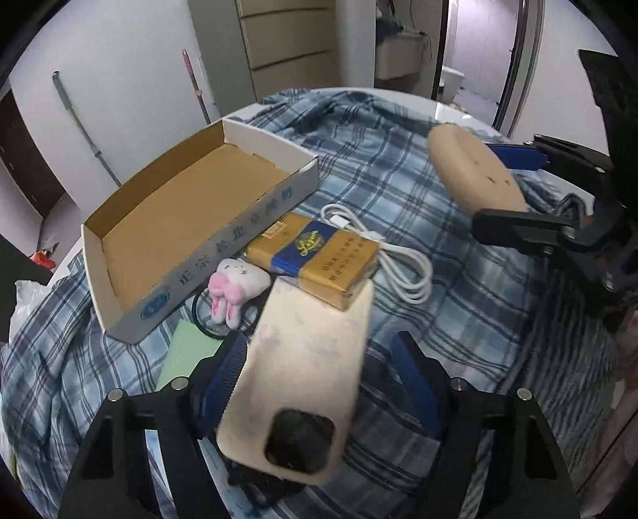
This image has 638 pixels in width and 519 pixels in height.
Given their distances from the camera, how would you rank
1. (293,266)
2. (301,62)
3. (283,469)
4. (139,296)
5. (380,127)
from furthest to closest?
(301,62), (380,127), (139,296), (293,266), (283,469)

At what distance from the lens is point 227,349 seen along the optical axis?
0.095m

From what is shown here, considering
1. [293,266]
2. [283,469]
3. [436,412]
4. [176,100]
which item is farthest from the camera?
[176,100]

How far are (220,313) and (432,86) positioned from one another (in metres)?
2.712

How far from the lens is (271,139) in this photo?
0.240 metres

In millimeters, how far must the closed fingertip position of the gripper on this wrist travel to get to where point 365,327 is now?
39

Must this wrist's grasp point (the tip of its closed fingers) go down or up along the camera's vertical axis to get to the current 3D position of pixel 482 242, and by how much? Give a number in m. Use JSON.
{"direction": "up", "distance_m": 0.048}

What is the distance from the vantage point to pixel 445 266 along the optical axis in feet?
0.608

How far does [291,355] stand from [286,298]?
41mm

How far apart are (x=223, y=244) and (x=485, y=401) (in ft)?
0.636

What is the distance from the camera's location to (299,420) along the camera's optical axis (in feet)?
0.421

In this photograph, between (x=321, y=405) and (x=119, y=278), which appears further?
(x=119, y=278)

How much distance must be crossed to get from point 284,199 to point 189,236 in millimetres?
103

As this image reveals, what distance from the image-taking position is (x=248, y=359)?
0.142m

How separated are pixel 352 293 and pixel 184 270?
0.125 meters

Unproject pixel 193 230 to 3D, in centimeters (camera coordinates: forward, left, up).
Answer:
(22.3, 12.7, 3.9)

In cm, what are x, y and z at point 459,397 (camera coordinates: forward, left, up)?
(6.5, -4.8, -4.3)

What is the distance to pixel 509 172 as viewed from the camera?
117 mm

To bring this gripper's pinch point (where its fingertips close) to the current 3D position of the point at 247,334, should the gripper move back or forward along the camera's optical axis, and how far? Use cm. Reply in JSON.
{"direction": "forward", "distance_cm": 3.5}

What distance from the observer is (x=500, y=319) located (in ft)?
0.514

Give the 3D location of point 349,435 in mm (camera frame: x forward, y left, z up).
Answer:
(125, -19, -102)

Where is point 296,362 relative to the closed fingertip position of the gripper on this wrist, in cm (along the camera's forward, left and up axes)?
(1.0, 1.3, -2.1)

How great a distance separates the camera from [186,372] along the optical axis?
0.480ft

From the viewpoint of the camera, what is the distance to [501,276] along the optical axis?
175 millimetres

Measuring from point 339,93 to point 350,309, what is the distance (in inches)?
11.59

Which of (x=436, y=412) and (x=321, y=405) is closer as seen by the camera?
(x=436, y=412)

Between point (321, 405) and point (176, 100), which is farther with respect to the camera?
point (176, 100)
